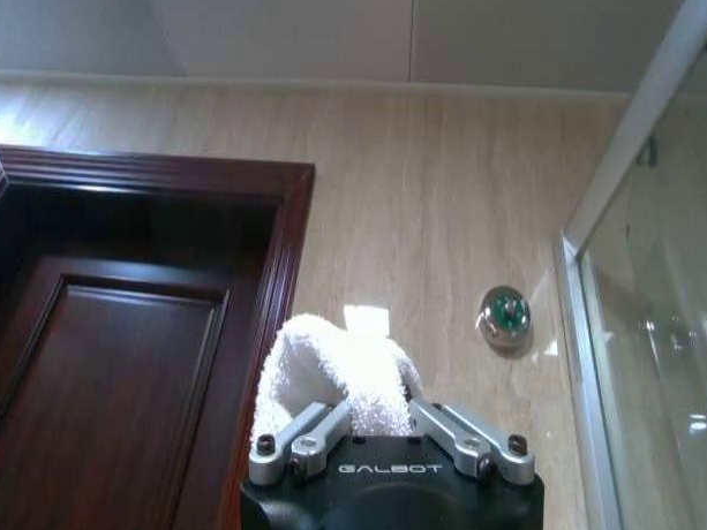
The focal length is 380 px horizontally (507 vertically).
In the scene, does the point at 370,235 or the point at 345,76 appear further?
the point at 345,76

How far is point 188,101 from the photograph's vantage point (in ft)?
3.346

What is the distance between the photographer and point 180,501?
2.315 ft

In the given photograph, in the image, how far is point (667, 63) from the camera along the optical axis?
0.491 m

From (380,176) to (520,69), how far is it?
1.318ft

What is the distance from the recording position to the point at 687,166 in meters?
0.491

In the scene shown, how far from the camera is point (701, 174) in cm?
47.0

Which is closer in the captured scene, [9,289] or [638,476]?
[638,476]

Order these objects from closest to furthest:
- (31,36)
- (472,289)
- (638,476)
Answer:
(638,476), (472,289), (31,36)

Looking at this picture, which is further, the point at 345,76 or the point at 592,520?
the point at 345,76

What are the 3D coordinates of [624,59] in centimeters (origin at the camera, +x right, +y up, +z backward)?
(62.8, 35.8, -85.8)

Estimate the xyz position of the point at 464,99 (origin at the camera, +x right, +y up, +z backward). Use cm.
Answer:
(28.4, 31.8, -95.7)

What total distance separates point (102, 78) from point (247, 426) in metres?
0.931

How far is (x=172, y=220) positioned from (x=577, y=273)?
35.24 inches

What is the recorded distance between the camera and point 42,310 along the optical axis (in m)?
0.902

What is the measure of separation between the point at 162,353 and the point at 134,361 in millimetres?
62

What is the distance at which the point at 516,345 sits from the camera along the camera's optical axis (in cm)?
66.7

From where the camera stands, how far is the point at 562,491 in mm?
555

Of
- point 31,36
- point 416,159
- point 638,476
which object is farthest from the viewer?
point 31,36

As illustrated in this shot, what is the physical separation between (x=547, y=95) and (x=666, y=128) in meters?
0.449

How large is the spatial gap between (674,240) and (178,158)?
96.6cm

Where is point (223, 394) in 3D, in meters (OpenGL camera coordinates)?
(-0.271, -0.203, -0.782)

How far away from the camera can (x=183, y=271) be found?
90.8 cm
